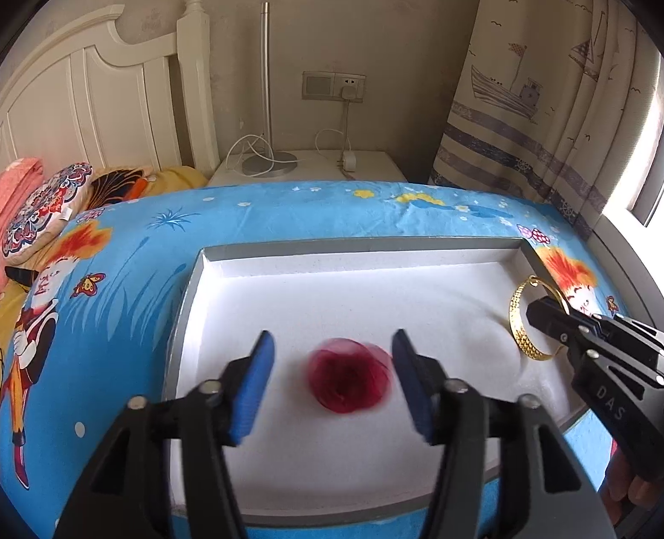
Operator: The spot at 520,365 — depth, in millimetres? Roughly is fine.
Robot: Approximately 152 millimetres
Operator: What's the depth to the spot at 557,315, in millimetres? Roughly is fine.
Robot: Approximately 115 millimetres
Operator: Estimate how far the spot at 254,469 lies from the spot at 258,76 in the physical scene. Use millimetres. Roughly is fine.
Robot: Approximately 815 millimetres
Operator: Verify: the spot at 541,365 has smaller depth from the camera than the spot at 258,76. True or false?
Robot: True
Operator: Depth comparison between the spot at 254,469 and the spot at 342,288: which is farther?
Robot: The spot at 342,288
